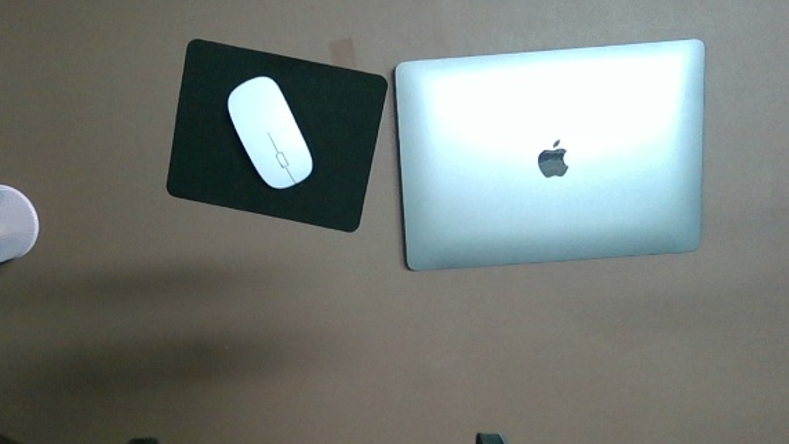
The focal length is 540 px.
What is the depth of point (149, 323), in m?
0.582
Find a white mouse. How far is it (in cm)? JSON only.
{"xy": [265, 126], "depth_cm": 52.3}
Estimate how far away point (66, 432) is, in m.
0.606
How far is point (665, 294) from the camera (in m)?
0.560
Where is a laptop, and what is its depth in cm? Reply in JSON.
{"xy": [563, 153], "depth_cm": 53.5}
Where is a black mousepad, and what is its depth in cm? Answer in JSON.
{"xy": [337, 102], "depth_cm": 53.9}
